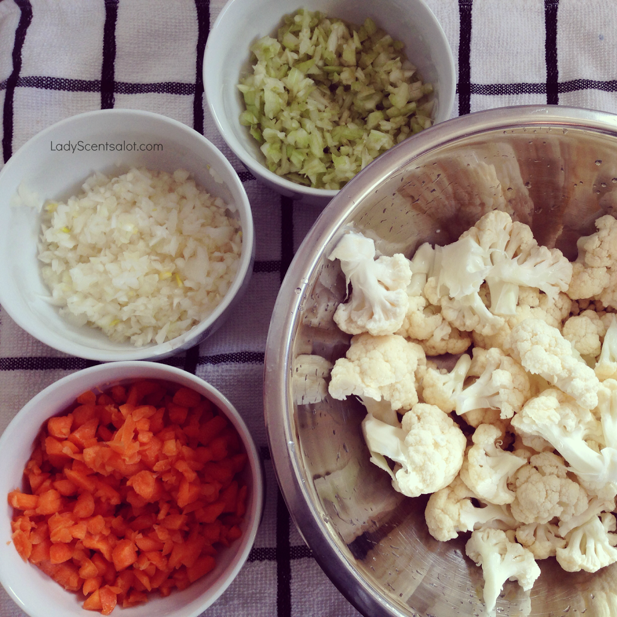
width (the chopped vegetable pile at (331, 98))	3.7 inches
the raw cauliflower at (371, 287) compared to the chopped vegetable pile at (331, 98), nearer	the raw cauliflower
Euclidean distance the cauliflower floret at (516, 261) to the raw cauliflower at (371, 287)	2.8 inches
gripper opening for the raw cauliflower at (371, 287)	1.4 inches
